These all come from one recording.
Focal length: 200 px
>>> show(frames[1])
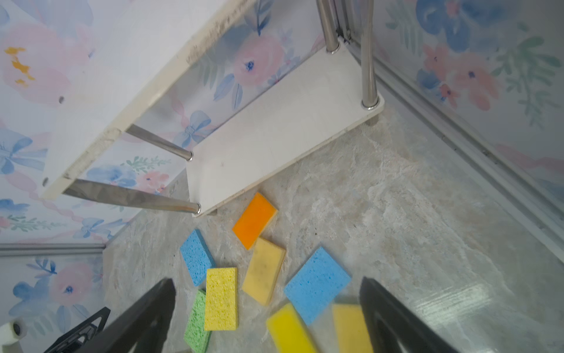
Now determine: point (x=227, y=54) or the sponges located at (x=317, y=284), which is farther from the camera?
Point (x=227, y=54) is the farther one.
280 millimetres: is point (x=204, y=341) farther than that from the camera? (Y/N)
Y.
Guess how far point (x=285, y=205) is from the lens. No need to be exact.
Looks like 473 millimetres.
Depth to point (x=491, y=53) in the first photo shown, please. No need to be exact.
It's 262 millimetres away.
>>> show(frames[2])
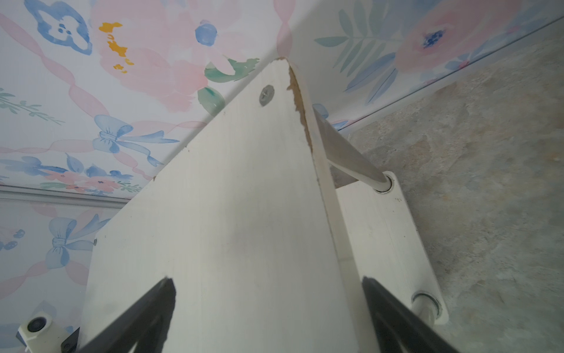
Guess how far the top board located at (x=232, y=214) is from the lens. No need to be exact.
152 millimetres, roughly.
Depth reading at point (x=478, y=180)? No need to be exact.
That's 293 millimetres.
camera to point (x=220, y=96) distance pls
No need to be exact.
The depth is 356 millimetres.
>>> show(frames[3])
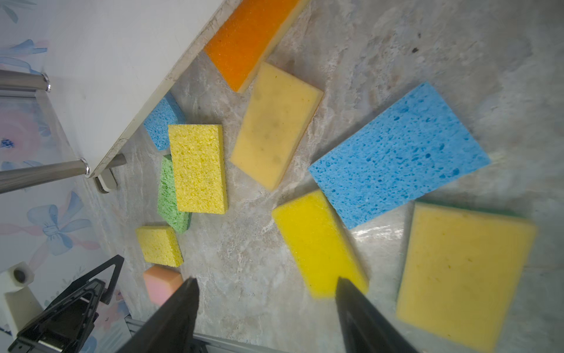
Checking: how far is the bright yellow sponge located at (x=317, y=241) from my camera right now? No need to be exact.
I'd estimate 223 millimetres.
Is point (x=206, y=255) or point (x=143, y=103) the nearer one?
The closer one is point (x=143, y=103).
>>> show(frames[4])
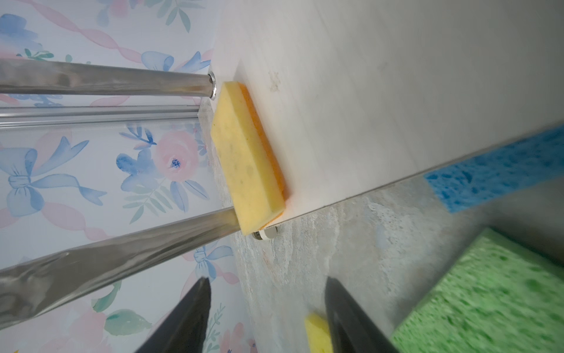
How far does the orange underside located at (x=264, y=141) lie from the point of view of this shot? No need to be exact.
Maybe 165 millimetres.
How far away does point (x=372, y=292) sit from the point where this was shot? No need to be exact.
Maybe 181 millimetres.
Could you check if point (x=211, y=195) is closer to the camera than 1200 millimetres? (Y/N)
Y.
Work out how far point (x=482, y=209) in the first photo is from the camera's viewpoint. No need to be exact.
Point (x=482, y=209) in the first photo sits about 306 millimetres away.
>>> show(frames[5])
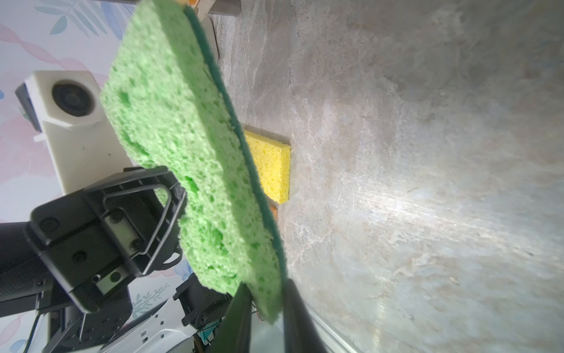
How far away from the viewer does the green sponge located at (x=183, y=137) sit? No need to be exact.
Close to 73 millimetres.
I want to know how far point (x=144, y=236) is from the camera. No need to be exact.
132 millimetres, roughly.
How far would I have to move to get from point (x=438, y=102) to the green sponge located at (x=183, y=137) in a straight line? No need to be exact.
Best guess: 157 millimetres.
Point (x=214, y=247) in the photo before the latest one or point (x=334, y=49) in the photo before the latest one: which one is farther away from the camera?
Point (x=214, y=247) in the photo before the latest one, by depth.
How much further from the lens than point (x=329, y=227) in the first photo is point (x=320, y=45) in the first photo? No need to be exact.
Point (x=320, y=45) in the first photo sits 141 millimetres further back.
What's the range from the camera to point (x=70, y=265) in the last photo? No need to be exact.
117 millimetres, roughly.
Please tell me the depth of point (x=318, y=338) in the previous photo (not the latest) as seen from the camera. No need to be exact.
It's roughly 236 millimetres from the lens.
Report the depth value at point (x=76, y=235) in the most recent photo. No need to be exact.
The depth is 120 millimetres.
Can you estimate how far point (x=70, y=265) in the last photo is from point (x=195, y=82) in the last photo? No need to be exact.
I'd say 133 millimetres.
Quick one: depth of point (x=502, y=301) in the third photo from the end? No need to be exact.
The depth is 154 millimetres.
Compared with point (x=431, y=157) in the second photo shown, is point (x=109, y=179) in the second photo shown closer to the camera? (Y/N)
N.
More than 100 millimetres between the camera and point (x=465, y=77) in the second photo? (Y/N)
Y.
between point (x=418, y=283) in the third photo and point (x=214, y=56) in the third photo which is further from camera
Probably point (x=214, y=56) in the third photo.
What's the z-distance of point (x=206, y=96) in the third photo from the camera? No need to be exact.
Somewhere near 277 millimetres.
